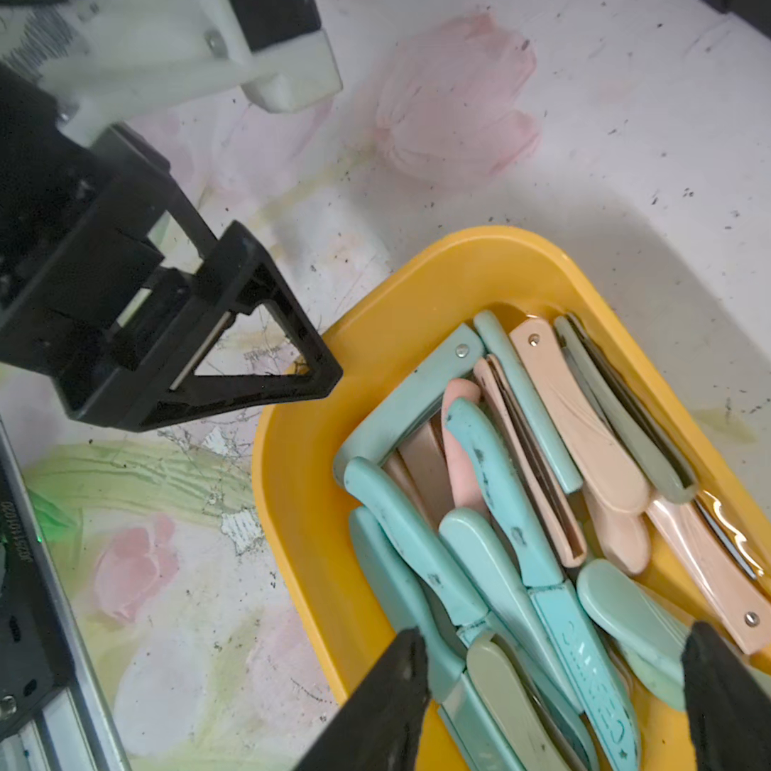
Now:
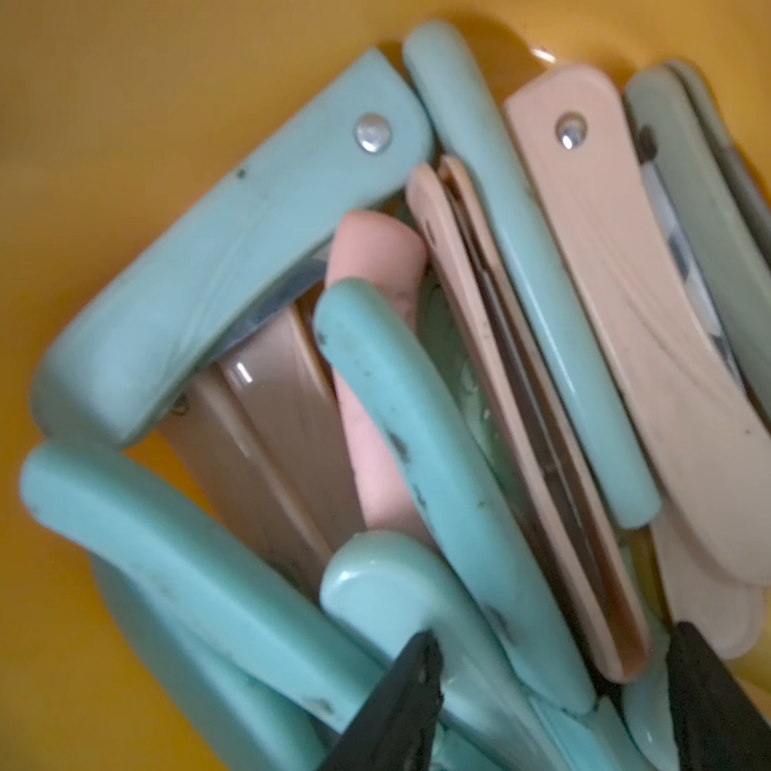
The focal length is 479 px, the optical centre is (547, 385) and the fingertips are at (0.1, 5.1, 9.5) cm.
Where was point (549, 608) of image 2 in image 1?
[537, 527]
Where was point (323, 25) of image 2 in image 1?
[445, 318]
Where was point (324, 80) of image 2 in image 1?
[445, 336]
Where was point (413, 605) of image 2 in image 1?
[475, 538]
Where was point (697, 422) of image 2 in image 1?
[590, 442]
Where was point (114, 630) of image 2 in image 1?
[352, 556]
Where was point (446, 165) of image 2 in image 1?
[489, 357]
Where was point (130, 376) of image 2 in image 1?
[372, 447]
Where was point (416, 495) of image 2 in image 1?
[483, 480]
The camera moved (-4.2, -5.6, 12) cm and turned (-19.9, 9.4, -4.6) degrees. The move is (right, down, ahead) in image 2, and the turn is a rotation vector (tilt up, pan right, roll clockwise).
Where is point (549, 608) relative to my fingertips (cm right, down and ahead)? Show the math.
Match in image 1: (537, 527)
Lens distortion: small
Without the rotation = (537, 527) rotated by (19.9, -9.4, 4.6) degrees = (454, 353)
Disparity in y = 353 - 608 = -255 px
Pixels from centre = 353 - 385 = -32 px
Depth = (focal length × move down - pixels from centre × move ahead) / disparity = (479 × (-5.6) - (-32) × 12) / (-255) = (-2682.4 - (-384)) / (-255) = -2298.4 / (-255) = 9.0 cm
Right of the camera ≈ 0.0 cm
Down from the camera ≈ 3.9 cm
Offset = (right, down, depth) - fingertips = (0.0, 3.9, 9.0) - (0.1, 5.1, 9.5) = (-0.1, -1.2, -0.5) cm
Between the fingers? maybe
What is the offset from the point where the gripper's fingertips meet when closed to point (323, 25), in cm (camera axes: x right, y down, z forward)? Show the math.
Match in image 1: (445, 318)
Lens distortion: small, but non-square pixels can throw off triangulation
Estimated depth ≈ 8.1 cm
Right of the camera ≈ -3.8 cm
Down from the camera ≈ -5.6 cm
Offset = (right, down, depth) - fingertips = (-3.8, -5.6, 8.1) - (0.1, 5.1, 9.5) = (-3.9, -10.7, -1.4) cm
Between the fingers? no
